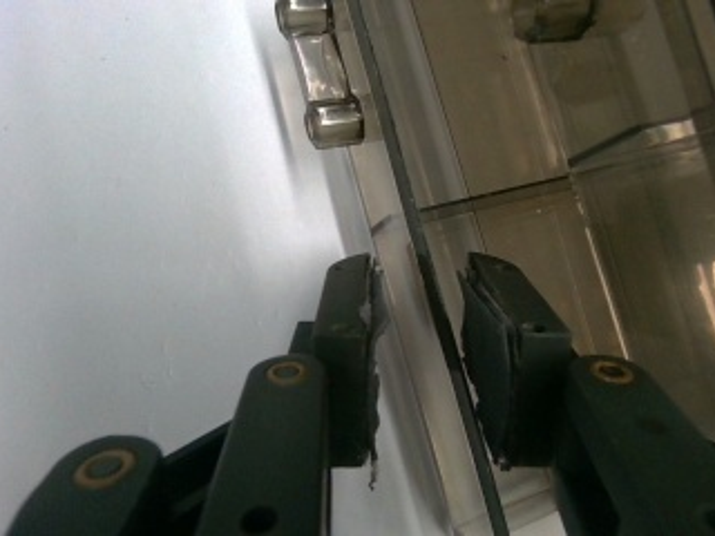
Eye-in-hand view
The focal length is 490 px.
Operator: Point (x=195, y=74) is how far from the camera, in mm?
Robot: 119 mm
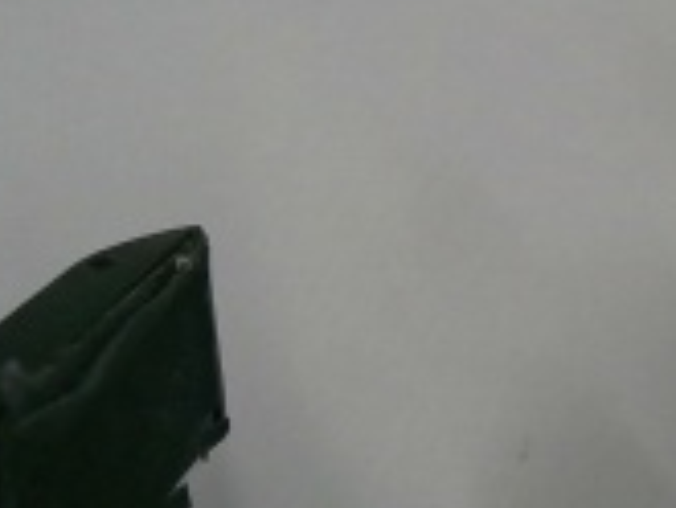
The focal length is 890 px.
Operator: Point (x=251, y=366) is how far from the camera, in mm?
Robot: 156 mm
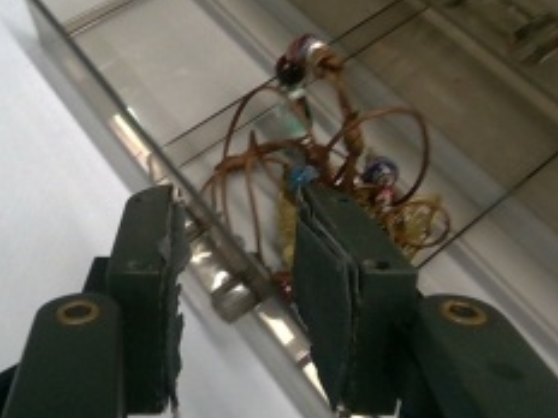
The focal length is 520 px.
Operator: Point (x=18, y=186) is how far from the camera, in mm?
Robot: 161 mm
